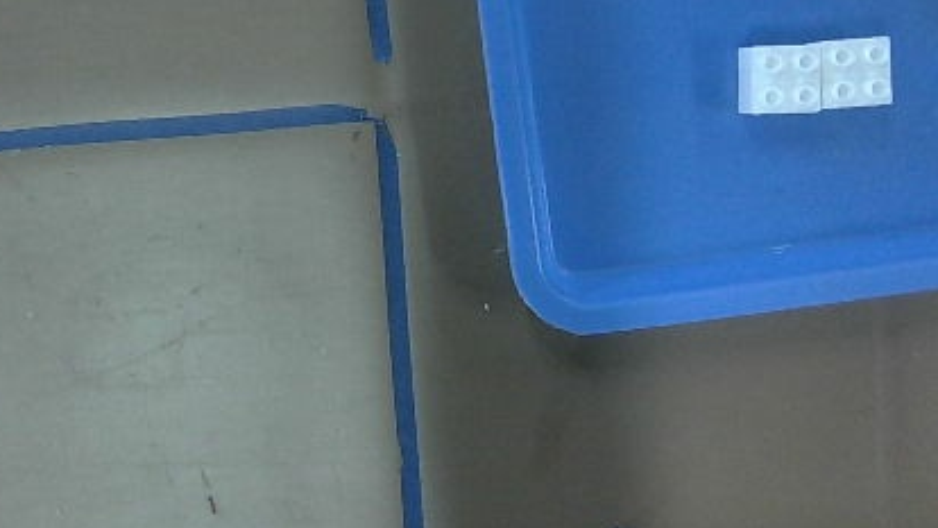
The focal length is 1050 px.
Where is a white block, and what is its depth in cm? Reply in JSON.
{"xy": [778, 78], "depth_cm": 49.9}
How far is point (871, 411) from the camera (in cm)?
52.8
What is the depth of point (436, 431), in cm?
53.4
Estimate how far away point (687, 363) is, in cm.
52.9
